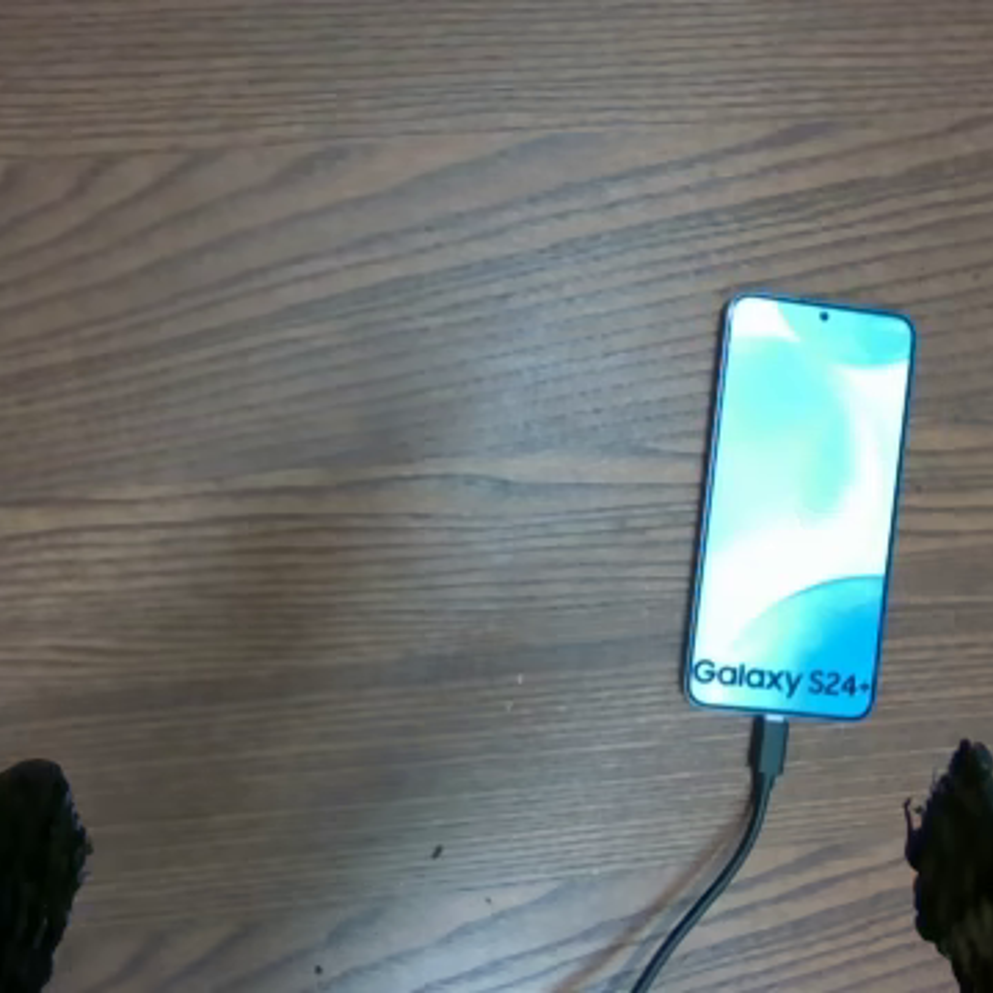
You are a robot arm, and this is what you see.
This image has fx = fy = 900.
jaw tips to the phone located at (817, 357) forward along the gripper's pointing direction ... 258 millimeters
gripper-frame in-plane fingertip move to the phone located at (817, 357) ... 115 millimeters right / 29 millimeters down
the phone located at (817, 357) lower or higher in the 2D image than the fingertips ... higher
